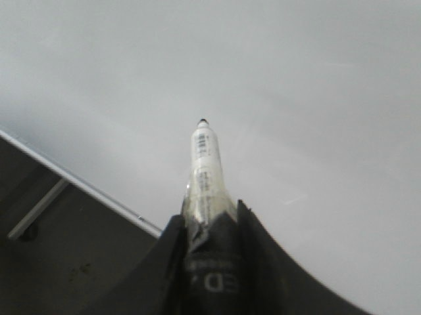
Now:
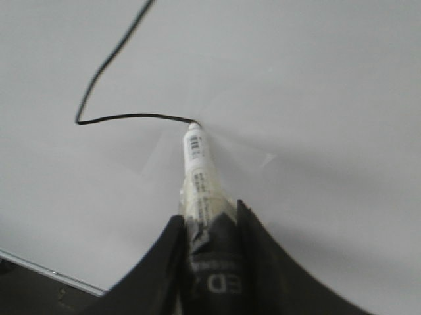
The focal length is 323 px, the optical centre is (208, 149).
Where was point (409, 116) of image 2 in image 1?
out of view
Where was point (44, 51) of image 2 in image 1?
[241, 23]
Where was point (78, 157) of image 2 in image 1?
[224, 108]
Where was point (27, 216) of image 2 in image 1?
[145, 156]
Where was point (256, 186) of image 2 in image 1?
[370, 152]
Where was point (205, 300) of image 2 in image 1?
on the gripper
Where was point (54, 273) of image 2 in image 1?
[139, 216]
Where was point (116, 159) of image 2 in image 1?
[257, 114]
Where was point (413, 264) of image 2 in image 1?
out of view
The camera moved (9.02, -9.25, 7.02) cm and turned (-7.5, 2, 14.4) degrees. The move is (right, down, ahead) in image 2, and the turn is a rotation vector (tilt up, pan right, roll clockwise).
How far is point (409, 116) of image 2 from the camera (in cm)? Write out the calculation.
In image 1: out of view, so can't triangulate
Depth by eye ≈ 16.4 cm
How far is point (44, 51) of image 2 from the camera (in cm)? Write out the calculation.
In image 1: (241, 23)
Lens distortion: small
Without the rotation = (241, 23) rotated by (7.5, -2, -14.4) degrees = (192, -31)
Shift in x = 192 − 44 = 148 px
Pixels from centre = 192 − 208 = -16 px
Depth = (focal length × move right − pixels from centre × move ahead) / shift = (323 × 9.02 − (-16) × 7.02) / 148 = (2913.46 − (-112.32)) / 148 = 3025.78 / 148 = 20.4 cm
